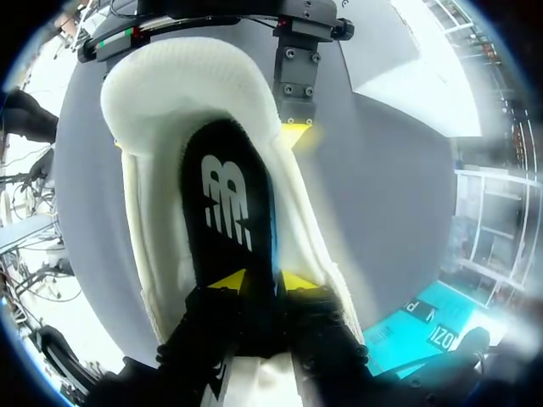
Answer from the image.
what depth is the spot at pixel column 129, row 292 at
(Unit: cm)
Approximately 13.6 cm.

How far back from the lens is the spot at pixel column 404, row 236? (Unit: cm)
Approximately 20.0 cm.

Please report the distance between the lens and the spot at pixel column 203, row 158. (Unit: cm)
Approximately 10.7 cm.

